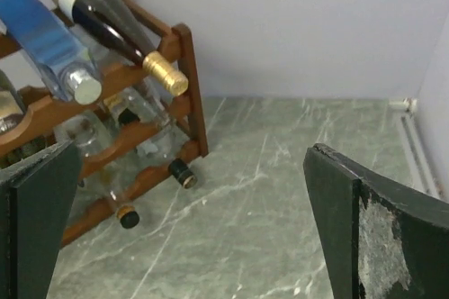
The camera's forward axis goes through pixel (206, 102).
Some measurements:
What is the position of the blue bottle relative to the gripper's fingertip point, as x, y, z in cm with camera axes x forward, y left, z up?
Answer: (30.6, 17.1, 7.7)
